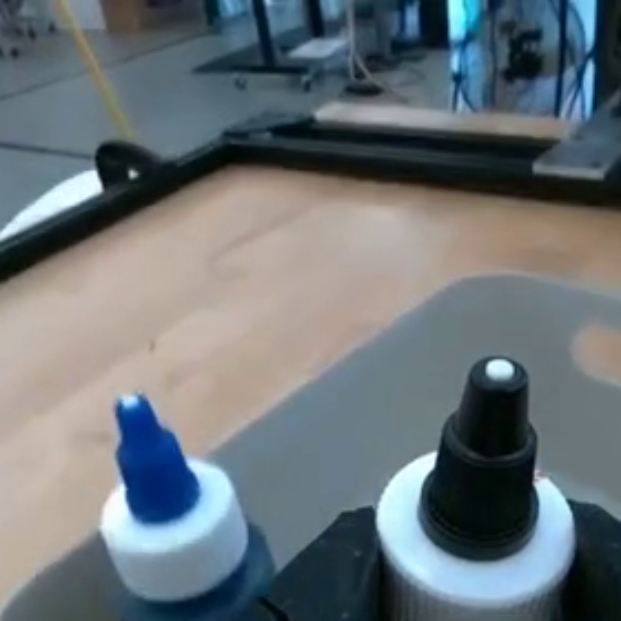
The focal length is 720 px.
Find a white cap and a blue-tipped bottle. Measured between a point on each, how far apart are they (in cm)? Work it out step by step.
White cap: pixel (471, 606), depth ≈ 9.0 cm
Blue-tipped bottle: pixel (191, 557), depth ≈ 14.3 cm
Offset in the image plane ≈ 5.0 cm
Depth offset = 14.3 − 9.0 = 5.3 cm
Straight-line distance = √(offset in the image plane² + depth offset²) = √(5.0² + 5.3²) = 7.3 cm
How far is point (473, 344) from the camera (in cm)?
25.1
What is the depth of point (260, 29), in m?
4.21
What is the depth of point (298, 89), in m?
3.92
